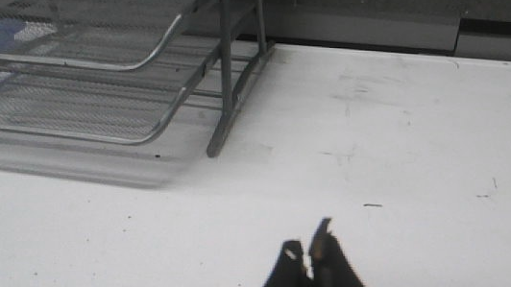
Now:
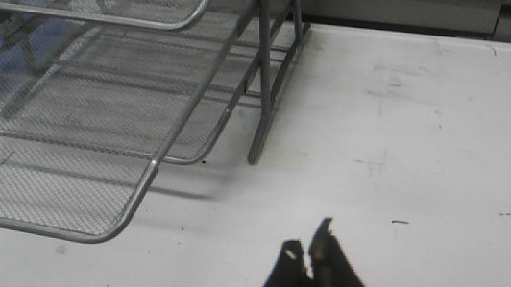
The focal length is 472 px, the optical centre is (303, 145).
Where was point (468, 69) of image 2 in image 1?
[433, 78]
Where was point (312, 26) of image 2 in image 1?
[276, 45]
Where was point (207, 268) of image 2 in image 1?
[156, 253]
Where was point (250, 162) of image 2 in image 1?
[209, 155]
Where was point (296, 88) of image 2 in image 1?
[260, 94]
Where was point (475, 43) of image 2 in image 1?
[438, 59]
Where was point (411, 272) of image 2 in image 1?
[388, 250]
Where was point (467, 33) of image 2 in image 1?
[429, 49]
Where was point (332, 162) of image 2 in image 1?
[299, 155]
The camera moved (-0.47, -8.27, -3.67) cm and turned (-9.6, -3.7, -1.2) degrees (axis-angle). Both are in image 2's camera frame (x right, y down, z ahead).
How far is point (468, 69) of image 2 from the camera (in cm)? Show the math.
Match in image 1: (433, 78)
Lens distortion: small
Without the rotation = (433, 78) rotated by (9.6, 3.7, 1.2) degrees = (475, -5)
Parallax in y = -5 - 69 = -74 px
Pixels from centre = -5 - 145 = -150 px
Depth = (focal length * move down - pixels from centre * move ahead) / parallax = (472 * (-8.27) - (-150) * (-3.67)) / (-74) = (-3903.44 - 550.5) / (-74) = -4453.94 / (-74) = 60.2 cm
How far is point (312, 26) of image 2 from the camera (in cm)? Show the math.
Match in image 1: (276, 45)
Lens distortion: small
Without the rotation = (276, 45) rotated by (9.6, 3.7, 1.2) degrees = (309, -42)
Parallax in y = -42 - 26 = -68 px
Pixels from centre = -42 - 145 = -187 px
Depth = (focal length * move down - pixels from centre * move ahead) / parallax = (472 * (-8.27) - (-187) * (-3.67)) / (-68) = (-3903.44 - 686.29) / (-68) = -4589.73 / (-68) = 67.5 cm
